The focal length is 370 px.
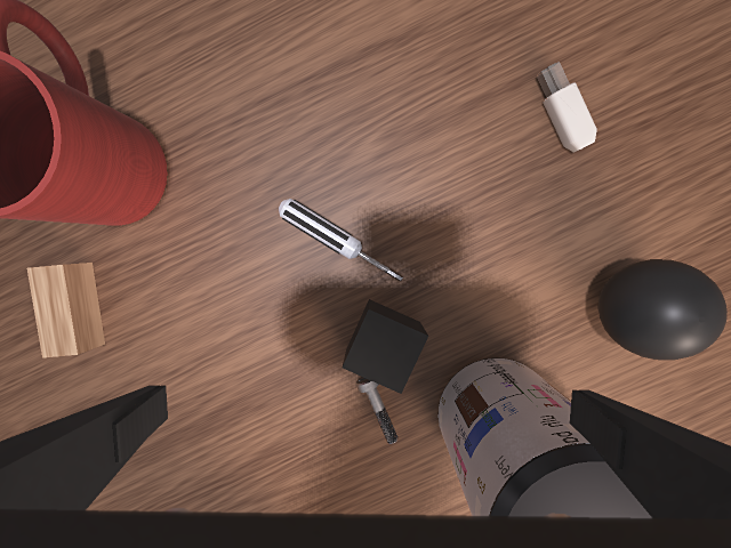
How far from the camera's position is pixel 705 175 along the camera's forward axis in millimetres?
229

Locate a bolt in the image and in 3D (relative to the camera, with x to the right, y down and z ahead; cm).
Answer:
(378,408), at (0.8, 8.5, 23.3)

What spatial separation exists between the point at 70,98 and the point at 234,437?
8.31 inches

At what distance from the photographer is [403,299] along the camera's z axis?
0.784ft

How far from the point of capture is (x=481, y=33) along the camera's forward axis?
0.224 meters

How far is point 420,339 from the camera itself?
20.4 centimetres

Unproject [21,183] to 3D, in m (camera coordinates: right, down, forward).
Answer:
(-0.190, -0.050, 0.204)

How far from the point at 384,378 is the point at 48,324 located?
202 mm

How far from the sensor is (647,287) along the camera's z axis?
19.2 cm

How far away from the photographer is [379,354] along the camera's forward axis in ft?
0.673

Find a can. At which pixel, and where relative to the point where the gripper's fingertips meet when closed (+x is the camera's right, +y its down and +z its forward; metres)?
(524, 448), offset (0.062, 0.033, 0.045)

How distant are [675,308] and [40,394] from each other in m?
0.383

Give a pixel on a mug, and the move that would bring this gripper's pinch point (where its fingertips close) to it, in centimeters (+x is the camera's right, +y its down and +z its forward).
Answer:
[88,140], offset (-12.8, -9.6, 7.0)

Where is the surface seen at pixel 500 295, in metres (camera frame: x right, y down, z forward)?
(0.087, 0.014, 0.238)

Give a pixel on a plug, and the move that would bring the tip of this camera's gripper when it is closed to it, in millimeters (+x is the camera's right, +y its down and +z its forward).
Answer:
(567, 109), offset (116, -131, 115)

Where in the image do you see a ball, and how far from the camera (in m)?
(663,309), 0.185 m

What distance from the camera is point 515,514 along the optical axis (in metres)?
0.134

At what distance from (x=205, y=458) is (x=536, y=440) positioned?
21.3 centimetres

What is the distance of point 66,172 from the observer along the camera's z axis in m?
0.161

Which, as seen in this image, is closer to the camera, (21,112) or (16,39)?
(21,112)

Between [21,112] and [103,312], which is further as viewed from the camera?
[103,312]

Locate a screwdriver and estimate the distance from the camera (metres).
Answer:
[327, 233], 0.223 metres
